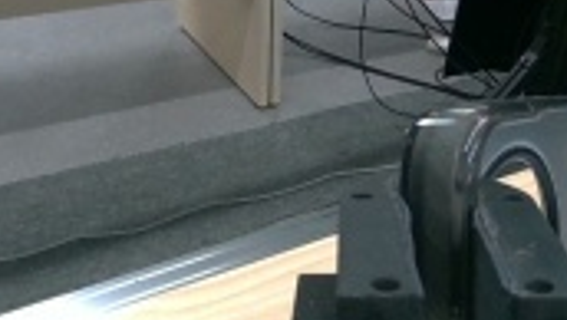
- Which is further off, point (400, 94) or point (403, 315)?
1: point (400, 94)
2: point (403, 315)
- 1
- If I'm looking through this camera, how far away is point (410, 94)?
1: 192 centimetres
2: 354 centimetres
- 1
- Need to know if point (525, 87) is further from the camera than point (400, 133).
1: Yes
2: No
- 2
